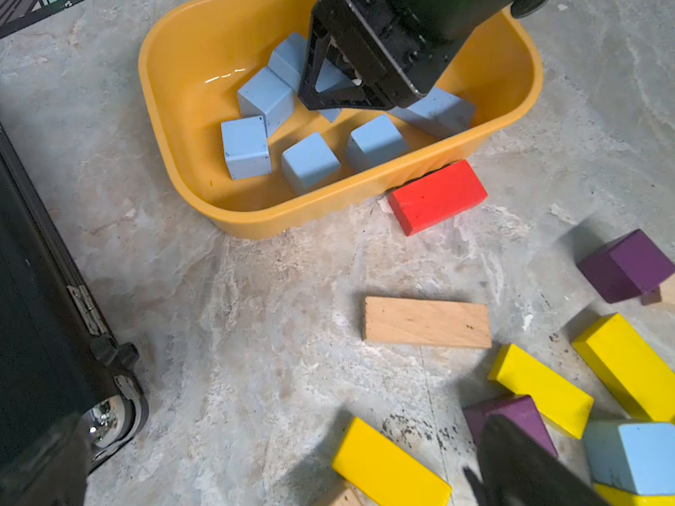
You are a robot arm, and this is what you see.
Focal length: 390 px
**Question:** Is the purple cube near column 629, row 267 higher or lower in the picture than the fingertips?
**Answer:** higher

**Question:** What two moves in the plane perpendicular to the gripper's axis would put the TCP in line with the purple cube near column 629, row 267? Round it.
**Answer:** right: 21 centimeters / down: 5 centimeters

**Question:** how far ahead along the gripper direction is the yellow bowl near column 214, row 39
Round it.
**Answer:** 26 centimeters

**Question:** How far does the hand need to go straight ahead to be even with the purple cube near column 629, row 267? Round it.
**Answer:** 13 centimeters

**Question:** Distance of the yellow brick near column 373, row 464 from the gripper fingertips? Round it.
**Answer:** 15 centimeters

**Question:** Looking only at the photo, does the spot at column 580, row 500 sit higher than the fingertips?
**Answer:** no

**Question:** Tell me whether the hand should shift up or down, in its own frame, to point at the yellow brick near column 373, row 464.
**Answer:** down

